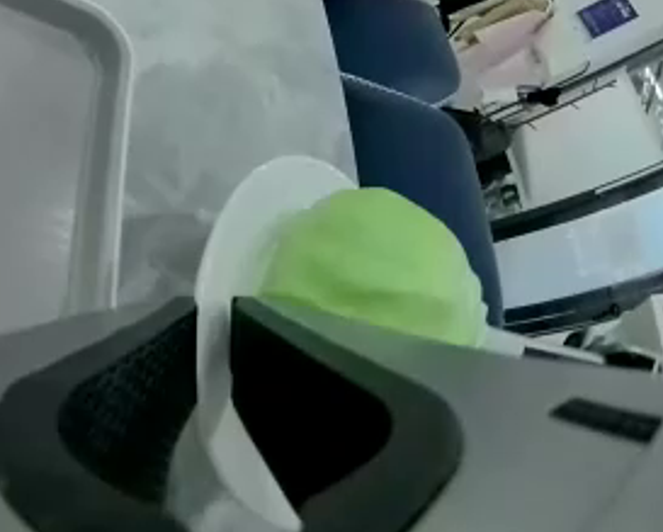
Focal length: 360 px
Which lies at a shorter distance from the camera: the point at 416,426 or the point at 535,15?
the point at 416,426
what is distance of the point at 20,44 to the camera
10 cm
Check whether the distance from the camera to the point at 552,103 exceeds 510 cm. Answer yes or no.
no
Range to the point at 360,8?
66 cm
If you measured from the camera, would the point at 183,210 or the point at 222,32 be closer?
the point at 183,210
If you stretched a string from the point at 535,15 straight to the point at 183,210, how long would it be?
330 cm
